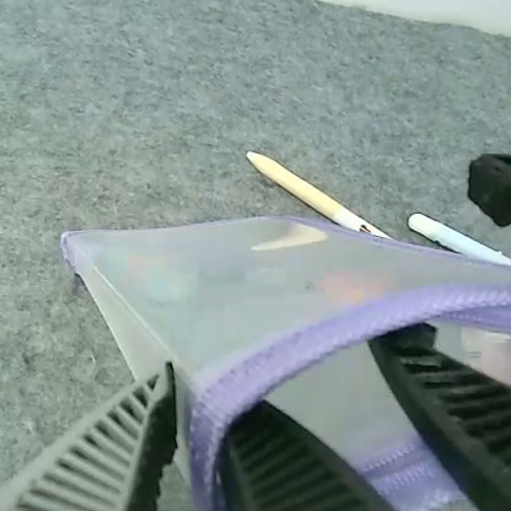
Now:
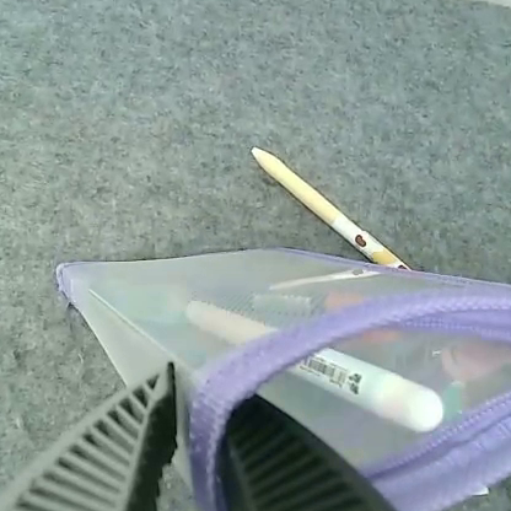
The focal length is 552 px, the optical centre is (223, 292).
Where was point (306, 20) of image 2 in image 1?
[284, 44]
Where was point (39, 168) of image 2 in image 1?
[39, 181]
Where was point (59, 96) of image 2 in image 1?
[55, 116]
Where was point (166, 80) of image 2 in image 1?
[158, 99]
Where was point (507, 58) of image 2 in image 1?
[478, 68]
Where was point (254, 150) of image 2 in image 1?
[250, 154]
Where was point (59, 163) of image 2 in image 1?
[59, 175]
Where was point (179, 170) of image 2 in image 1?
[178, 177]
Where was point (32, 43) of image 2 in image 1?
[27, 72]
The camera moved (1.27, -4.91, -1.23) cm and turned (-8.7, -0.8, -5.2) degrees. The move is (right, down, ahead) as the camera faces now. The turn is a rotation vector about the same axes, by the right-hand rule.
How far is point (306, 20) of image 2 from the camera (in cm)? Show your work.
In image 1: (284, 44)
Lens distortion: small
Corrected for the turn = (284, 44) rotated by (8.7, 0.8, 5.2) degrees = (326, -58)
Disparity in y = -58 - 20 = -78 px
Pixels from centre = -58 - 292 = -350 px
Depth = (focal length · move down - pixels from centre · move ahead) / disparity = (552 · (-4.91) - (-350) · (-1.23)) / (-78) = (-2710.32 - 430.5) / (-78) = -3140.82 / (-78) = 40.3 cm
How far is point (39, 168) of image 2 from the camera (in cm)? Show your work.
In image 1: (39, 181)
Lens distortion: small
Corrected for the turn = (39, 181) rotated by (8.7, 0.8, 5.2) degrees = (54, 74)
Disparity in y = 74 - 168 = -94 px
Pixels from centre = 74 - 292 = -218 px
Depth = (focal length · move down - pixels from centre · move ahead) / disparity = (552 · (-4.91) - (-218) · (-1.23)) / (-94) = (-2710.32 - 268.14) / (-94) = -2978.46 / (-94) = 31.7 cm
